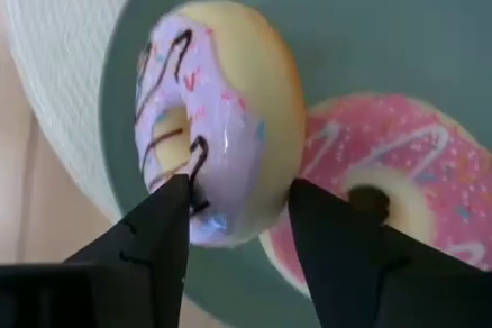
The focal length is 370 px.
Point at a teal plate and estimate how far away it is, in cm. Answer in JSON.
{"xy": [416, 8], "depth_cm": 13.8}
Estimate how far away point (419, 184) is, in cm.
12.0
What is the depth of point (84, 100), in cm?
18.6
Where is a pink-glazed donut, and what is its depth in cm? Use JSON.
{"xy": [385, 144], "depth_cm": 12.3}
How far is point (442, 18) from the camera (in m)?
0.136
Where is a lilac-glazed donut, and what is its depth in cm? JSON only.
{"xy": [219, 91], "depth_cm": 9.9}
